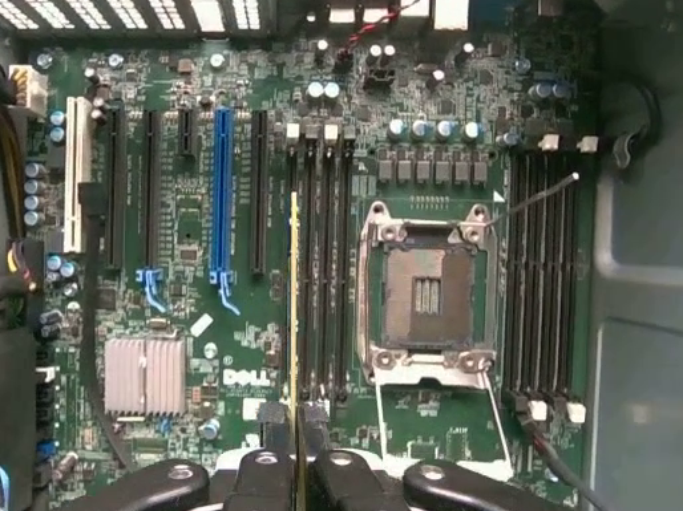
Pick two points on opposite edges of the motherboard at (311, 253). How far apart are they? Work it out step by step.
Physical size ≈ 31.0 cm
Opposite edges: (47, 254), (590, 252)
Apparent size = sqrt((590 - 47)^2 + (254 - 252)^2) = 543 px
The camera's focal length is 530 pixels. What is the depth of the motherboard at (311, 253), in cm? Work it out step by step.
Distance = focal length * physical size / apparent size = 530 * 31.0 / 543 = 30.3 cm
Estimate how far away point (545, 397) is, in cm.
28.5
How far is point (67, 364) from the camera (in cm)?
30.7
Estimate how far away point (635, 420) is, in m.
0.256
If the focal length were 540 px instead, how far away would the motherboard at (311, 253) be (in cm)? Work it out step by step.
Distance = focal length * physical size / apparent size = 540 * 31.0 / 543 = 30.8 cm
